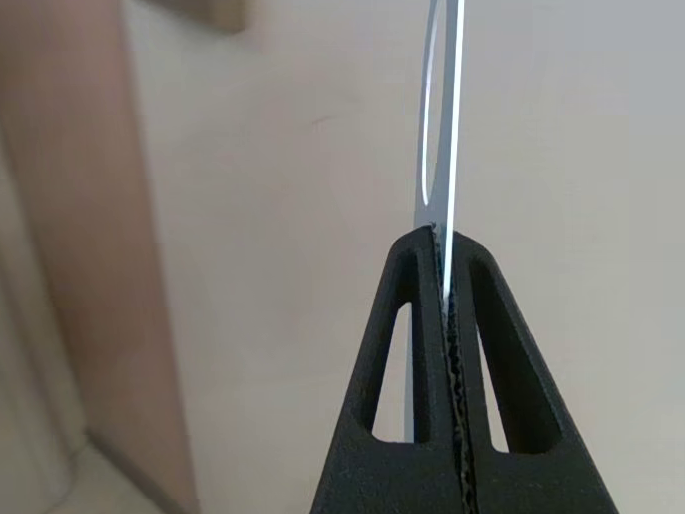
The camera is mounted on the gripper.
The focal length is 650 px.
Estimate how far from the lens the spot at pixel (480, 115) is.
28.3 centimetres
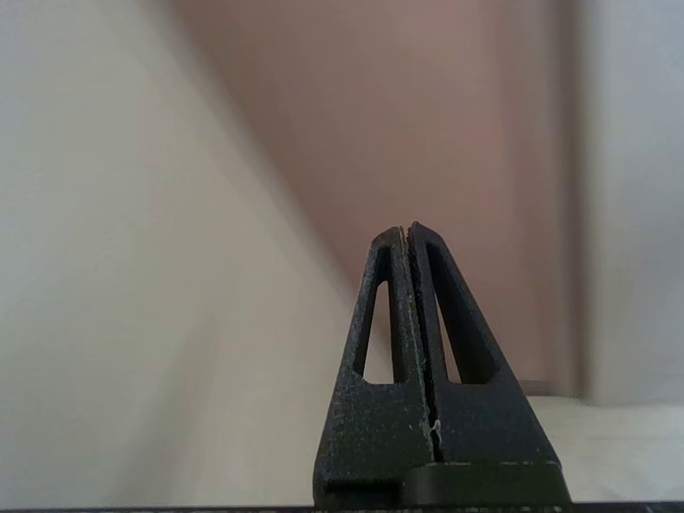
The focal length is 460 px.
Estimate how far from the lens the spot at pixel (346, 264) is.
61.7 centimetres
